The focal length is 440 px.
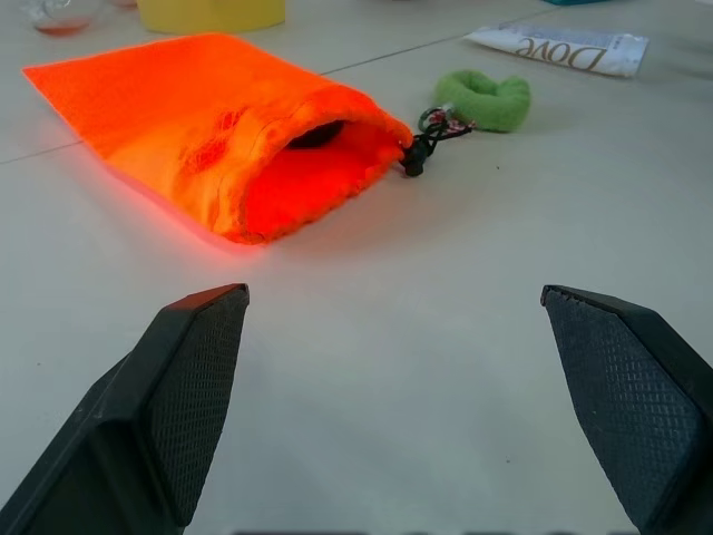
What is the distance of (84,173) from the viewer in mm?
243

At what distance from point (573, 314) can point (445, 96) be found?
9.37 inches

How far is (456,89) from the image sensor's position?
28.9 cm

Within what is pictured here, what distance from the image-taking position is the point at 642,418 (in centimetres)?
6.8

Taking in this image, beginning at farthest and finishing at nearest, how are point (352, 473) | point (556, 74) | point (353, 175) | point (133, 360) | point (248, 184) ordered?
1. point (556, 74)
2. point (353, 175)
3. point (248, 184)
4. point (352, 473)
5. point (133, 360)

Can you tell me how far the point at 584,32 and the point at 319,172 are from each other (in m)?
0.32

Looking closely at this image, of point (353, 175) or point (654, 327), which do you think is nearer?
point (654, 327)

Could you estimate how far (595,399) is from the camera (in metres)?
0.08

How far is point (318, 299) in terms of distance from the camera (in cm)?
18.2

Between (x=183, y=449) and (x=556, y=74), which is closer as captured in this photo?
(x=183, y=449)

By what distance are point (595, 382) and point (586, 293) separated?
0.73 inches

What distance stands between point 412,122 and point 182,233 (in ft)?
0.56

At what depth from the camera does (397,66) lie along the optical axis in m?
0.37

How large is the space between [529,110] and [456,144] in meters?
0.08

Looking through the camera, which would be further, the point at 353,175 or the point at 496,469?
the point at 353,175

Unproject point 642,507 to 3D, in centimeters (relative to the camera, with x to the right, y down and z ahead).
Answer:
(4.4, 3.7, 6.8)

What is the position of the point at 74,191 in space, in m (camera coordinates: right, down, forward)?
(-0.149, -0.041, 0.230)

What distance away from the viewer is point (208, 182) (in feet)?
0.62

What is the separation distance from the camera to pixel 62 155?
0.26 metres

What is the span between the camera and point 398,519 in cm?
12.1

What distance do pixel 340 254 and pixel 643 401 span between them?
147 mm

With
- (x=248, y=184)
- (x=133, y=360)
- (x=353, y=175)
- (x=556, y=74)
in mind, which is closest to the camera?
(x=133, y=360)

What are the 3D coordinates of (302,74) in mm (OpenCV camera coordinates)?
(-31, -111, 249)
